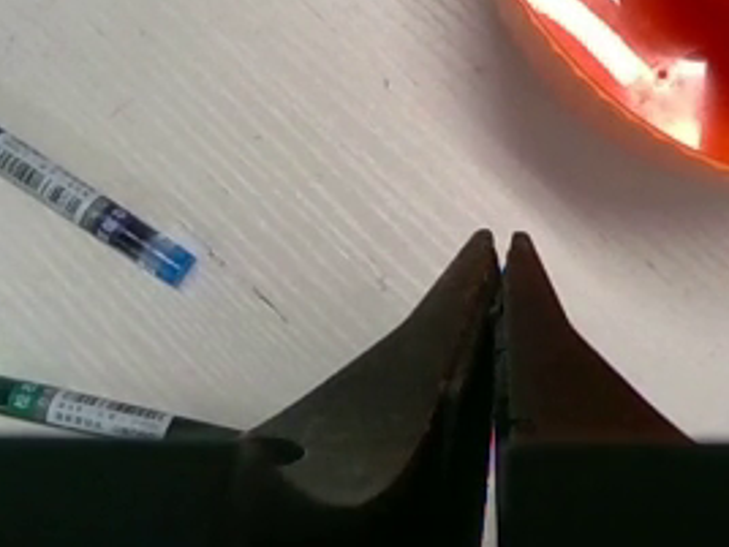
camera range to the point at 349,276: 11 in.
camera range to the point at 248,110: 11 in.
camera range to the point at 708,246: 11 in.
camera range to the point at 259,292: 11 in.
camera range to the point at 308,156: 11 in.
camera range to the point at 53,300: 11 in.
